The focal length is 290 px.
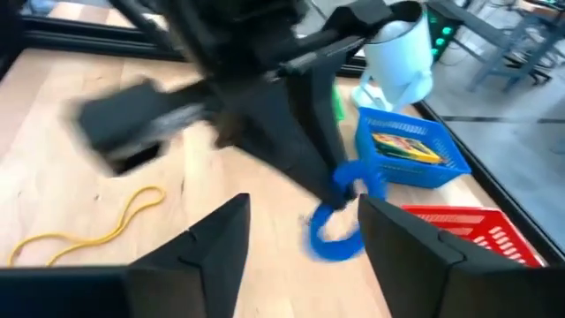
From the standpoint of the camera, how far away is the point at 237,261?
8.4 cm

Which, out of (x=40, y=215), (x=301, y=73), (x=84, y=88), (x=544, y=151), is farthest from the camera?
(x=544, y=151)

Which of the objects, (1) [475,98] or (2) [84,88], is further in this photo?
(1) [475,98]

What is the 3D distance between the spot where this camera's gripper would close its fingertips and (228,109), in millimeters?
53

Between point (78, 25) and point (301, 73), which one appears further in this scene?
point (78, 25)

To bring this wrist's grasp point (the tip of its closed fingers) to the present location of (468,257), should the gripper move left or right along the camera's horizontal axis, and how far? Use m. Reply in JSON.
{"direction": "right", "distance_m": 0.029}

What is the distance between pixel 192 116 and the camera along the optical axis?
133mm

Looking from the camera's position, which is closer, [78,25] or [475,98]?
[78,25]

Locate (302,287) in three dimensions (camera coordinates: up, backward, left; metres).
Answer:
(-0.134, -0.293, -0.022)

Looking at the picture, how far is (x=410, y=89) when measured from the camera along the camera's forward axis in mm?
501

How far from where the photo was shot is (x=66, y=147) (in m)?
0.340

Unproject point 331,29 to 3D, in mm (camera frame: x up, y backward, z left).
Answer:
(75, -169, -30)

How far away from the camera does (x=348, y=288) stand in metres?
0.304

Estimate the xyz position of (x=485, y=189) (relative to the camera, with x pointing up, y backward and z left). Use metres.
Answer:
(-0.054, -0.479, -0.343)

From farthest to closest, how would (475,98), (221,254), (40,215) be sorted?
(475,98), (40,215), (221,254)

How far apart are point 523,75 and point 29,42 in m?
4.169

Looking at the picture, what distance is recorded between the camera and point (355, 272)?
0.319 meters

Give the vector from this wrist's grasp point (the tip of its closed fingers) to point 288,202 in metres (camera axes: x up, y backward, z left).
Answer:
(-0.039, -0.255, 0.002)

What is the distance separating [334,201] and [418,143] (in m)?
0.390

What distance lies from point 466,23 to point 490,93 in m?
0.775

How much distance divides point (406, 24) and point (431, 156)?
219 mm

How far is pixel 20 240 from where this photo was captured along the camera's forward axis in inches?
10.28

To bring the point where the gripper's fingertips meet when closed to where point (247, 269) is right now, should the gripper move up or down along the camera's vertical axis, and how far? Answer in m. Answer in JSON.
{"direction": "down", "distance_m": 0.097}

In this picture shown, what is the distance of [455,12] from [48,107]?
3.740m

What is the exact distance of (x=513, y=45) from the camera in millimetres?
2651

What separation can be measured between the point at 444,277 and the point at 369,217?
0.120 feet

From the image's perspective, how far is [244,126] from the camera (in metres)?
0.150
